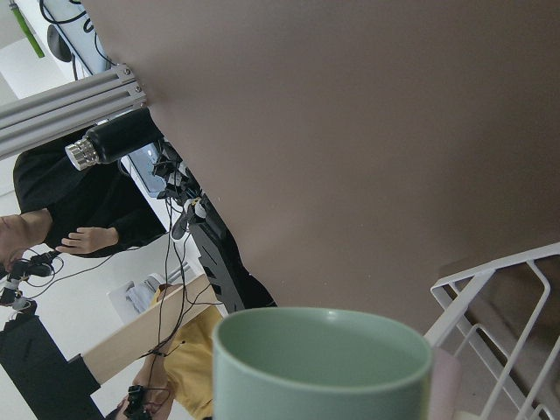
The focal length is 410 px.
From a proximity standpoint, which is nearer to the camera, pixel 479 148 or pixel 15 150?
pixel 479 148

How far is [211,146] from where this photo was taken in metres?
0.59

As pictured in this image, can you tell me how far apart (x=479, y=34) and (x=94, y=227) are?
1.49 meters

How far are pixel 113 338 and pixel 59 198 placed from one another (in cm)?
65.8

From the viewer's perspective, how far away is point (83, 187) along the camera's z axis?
1533mm

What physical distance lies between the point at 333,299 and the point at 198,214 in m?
0.39

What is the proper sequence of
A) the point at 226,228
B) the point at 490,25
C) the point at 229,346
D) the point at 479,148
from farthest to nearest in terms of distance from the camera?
the point at 226,228 > the point at 479,148 > the point at 490,25 > the point at 229,346

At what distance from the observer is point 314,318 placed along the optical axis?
17.4 centimetres

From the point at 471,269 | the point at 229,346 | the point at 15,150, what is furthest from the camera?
the point at 15,150

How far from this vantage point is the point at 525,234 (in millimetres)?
296

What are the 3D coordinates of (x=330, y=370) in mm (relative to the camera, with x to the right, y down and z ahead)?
(20, 64, 165)

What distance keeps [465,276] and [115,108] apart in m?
0.55

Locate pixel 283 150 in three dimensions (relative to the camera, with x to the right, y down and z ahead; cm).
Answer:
(0.3, -7.1, 46.4)

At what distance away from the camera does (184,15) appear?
47.3cm

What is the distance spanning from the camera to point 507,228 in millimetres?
305

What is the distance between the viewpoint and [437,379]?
291 millimetres

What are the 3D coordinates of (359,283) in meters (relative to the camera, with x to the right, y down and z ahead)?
(0.094, 0.084, 0.485)

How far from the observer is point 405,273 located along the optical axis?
415mm

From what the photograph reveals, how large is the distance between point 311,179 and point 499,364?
0.846ft

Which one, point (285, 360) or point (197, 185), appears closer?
point (285, 360)

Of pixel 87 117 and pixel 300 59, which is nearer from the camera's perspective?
pixel 300 59

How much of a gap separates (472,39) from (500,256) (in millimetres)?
167

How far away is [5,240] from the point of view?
1.39m
